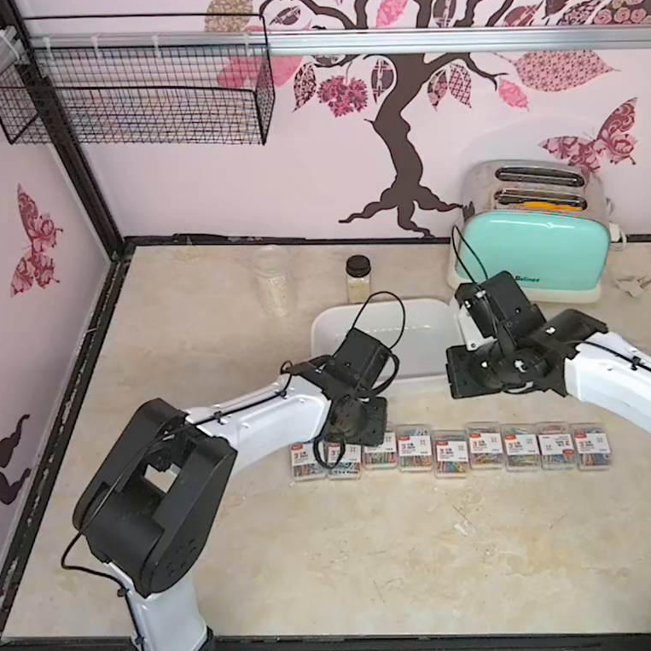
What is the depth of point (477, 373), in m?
0.766
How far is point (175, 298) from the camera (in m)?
1.162
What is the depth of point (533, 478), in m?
0.925
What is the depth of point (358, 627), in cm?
79.7
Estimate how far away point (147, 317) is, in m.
1.131
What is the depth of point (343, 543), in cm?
86.6
